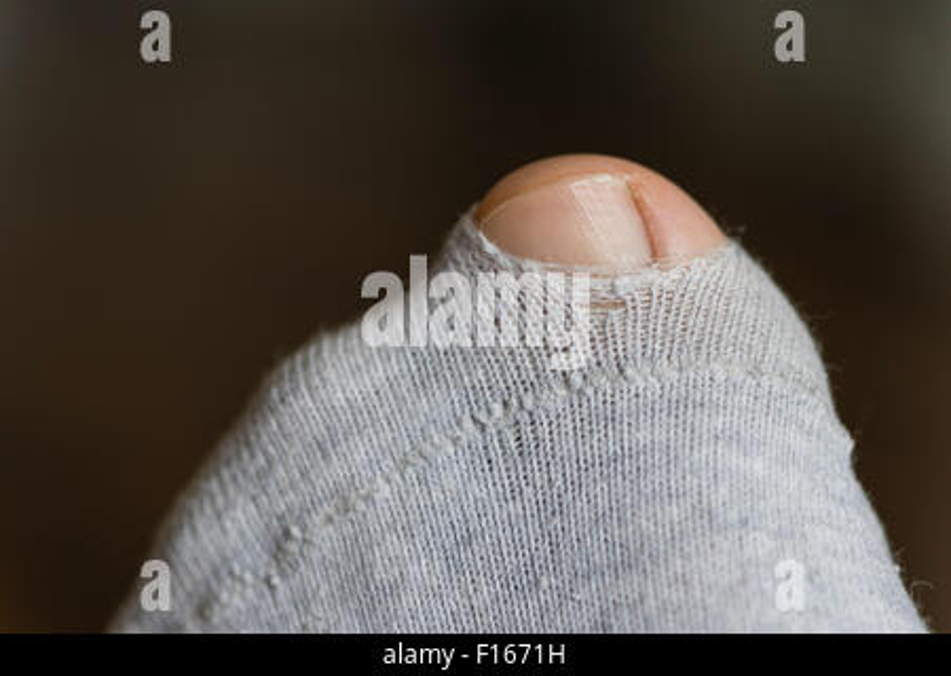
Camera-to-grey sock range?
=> 8.9 in.
